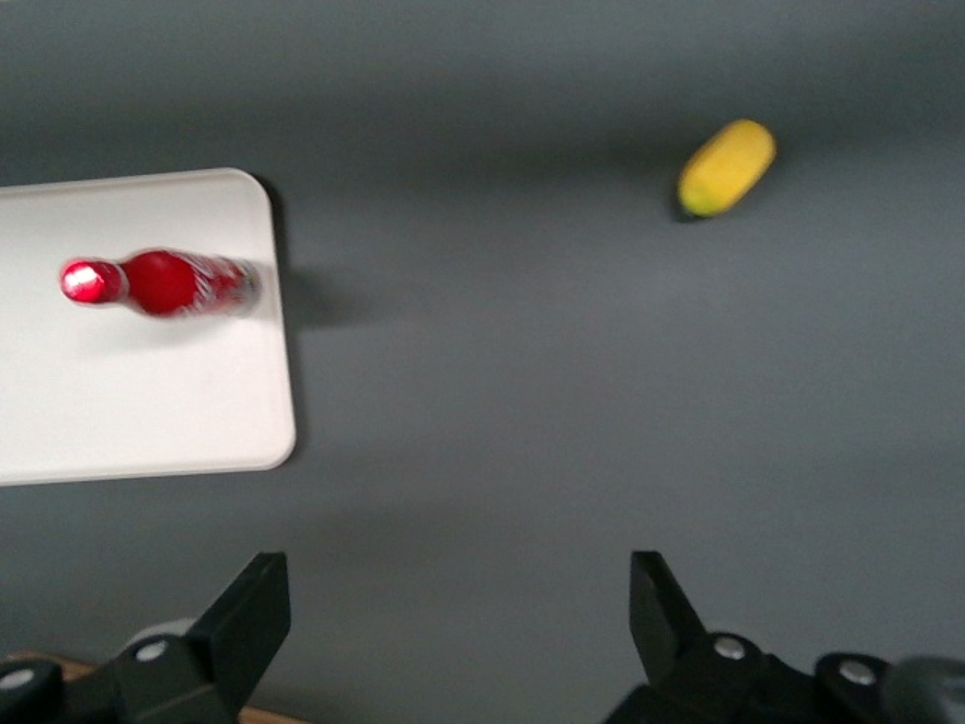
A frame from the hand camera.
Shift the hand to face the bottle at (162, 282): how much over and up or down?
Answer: left 8.3in and up 3.0in
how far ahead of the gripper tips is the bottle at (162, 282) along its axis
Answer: about 9.6in
